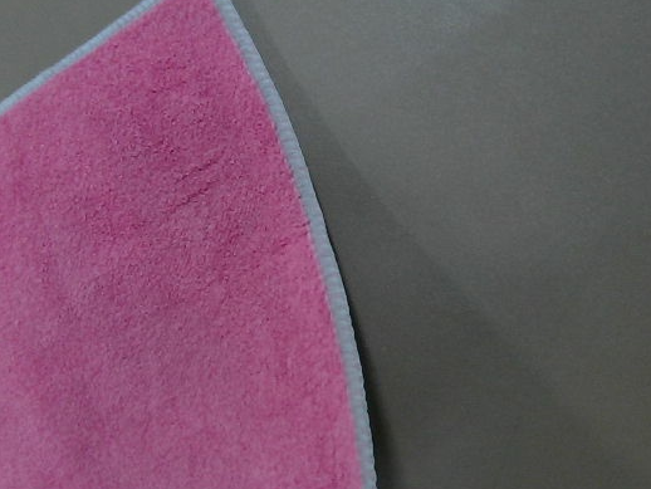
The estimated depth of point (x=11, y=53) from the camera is 27.7 cm.
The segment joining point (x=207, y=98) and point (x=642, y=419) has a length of 19.6 cm.
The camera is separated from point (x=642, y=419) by 18.8 cm.
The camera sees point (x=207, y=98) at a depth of 23.6 cm.
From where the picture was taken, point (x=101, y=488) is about 22.8 cm away.
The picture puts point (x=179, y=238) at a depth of 23.0 cm.
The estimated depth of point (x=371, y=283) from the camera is 21.7 cm.
